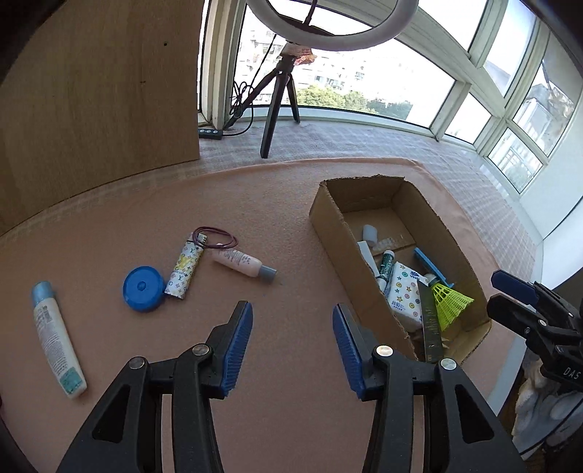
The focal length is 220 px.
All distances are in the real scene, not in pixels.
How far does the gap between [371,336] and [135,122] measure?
1.253 ft

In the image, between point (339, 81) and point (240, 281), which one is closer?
point (240, 281)

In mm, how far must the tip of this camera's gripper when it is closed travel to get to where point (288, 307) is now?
105

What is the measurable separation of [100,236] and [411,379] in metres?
0.346

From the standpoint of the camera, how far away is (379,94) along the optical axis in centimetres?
55.0

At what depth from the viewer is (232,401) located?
0.543ft

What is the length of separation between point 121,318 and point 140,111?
283 millimetres

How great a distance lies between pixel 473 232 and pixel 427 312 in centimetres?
35.5

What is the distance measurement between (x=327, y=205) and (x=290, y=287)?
10.1 cm

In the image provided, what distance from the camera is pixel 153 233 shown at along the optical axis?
24.2cm

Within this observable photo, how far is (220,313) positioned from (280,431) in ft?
0.438

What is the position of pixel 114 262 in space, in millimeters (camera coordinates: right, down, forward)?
(-216, 17, 208)

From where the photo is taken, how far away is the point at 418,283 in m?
0.230

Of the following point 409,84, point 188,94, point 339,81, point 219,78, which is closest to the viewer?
point 188,94

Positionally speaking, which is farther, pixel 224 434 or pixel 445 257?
pixel 445 257

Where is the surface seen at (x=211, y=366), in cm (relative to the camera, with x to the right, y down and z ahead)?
(-3.0, 4.3, 7.0)

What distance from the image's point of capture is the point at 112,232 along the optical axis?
228 mm

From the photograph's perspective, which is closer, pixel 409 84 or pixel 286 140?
pixel 286 140

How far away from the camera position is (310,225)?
302mm

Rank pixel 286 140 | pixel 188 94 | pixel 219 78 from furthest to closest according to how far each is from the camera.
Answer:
pixel 286 140 > pixel 219 78 > pixel 188 94

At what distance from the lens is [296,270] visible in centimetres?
25.8

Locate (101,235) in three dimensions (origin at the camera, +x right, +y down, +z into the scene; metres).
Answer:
(-0.259, -0.017, 0.220)

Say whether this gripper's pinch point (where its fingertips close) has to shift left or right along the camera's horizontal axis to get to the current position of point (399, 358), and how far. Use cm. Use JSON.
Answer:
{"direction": "right", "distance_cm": 3.9}

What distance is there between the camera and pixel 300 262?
0.265 metres

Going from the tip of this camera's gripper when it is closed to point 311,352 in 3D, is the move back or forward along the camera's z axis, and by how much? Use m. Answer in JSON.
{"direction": "forward", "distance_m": 0.078}

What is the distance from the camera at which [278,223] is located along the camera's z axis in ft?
0.955

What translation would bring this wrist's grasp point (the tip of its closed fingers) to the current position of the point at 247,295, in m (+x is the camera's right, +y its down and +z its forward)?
(-0.048, 0.015, 0.099)
